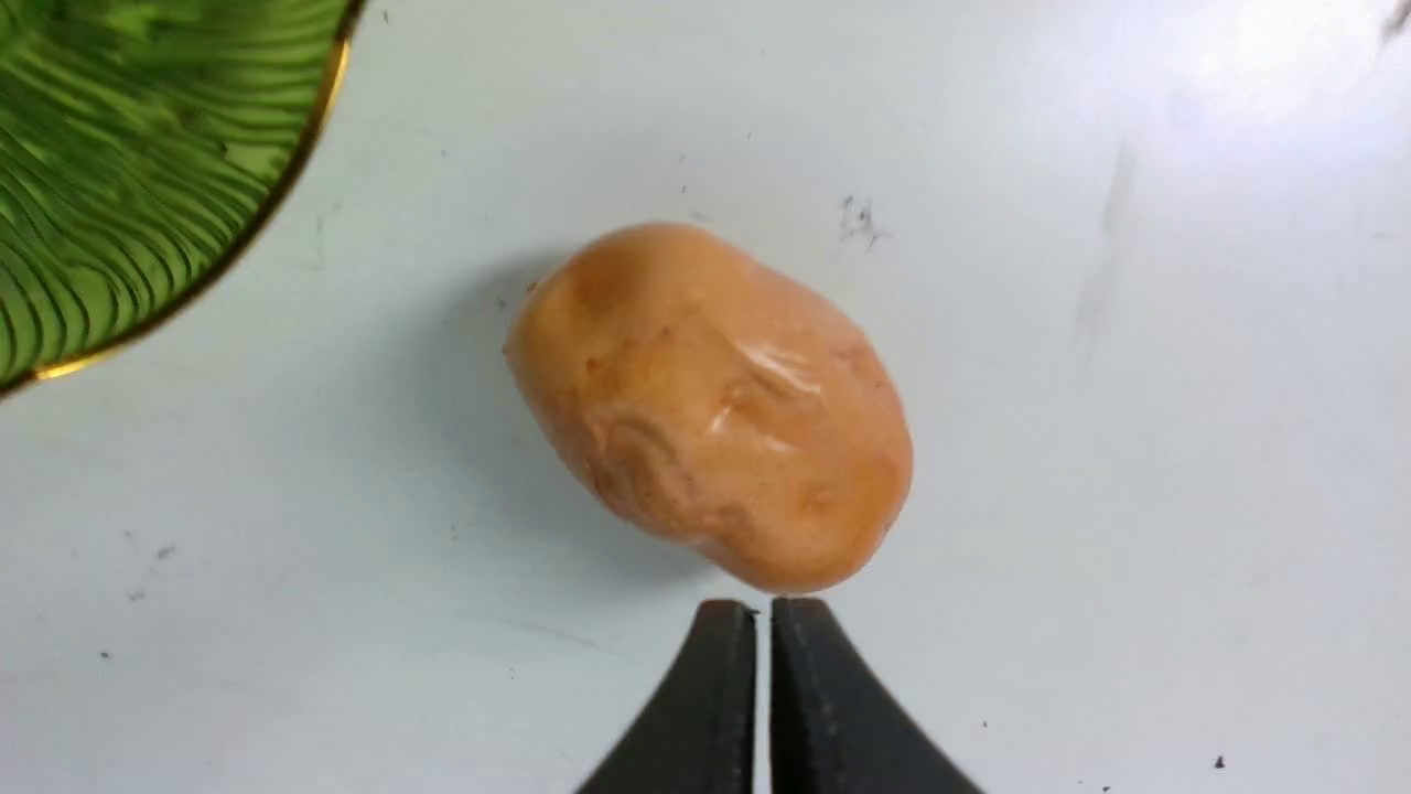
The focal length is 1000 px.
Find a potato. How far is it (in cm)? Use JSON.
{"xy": [708, 389], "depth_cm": 20.7}
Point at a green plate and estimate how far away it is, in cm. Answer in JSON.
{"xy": [163, 92], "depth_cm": 23.8}
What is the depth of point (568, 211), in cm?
25.5
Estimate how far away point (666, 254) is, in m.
0.22
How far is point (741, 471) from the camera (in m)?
0.20
